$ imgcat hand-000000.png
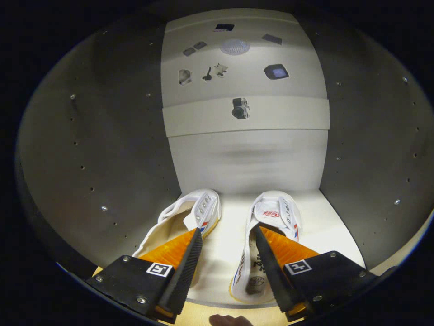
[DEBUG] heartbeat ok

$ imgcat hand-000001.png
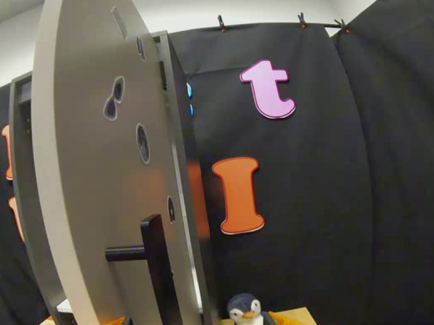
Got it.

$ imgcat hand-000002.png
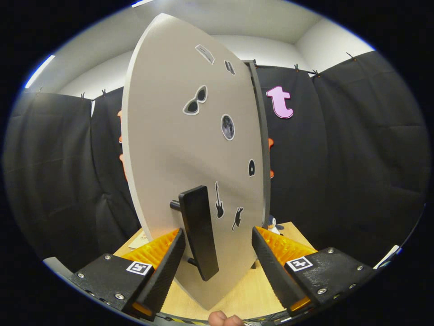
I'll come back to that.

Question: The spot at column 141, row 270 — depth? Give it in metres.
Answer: 0.057

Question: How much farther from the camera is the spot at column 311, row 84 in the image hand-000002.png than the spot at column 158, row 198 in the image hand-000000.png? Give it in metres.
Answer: 0.524

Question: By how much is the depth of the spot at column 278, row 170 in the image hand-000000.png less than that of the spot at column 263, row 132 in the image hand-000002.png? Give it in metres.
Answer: 0.093

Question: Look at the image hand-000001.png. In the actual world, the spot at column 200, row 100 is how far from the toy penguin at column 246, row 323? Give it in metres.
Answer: 0.844

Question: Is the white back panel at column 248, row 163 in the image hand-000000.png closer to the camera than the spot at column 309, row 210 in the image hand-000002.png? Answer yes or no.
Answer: Yes

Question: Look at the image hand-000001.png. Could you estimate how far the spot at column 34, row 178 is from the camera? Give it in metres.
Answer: 0.517

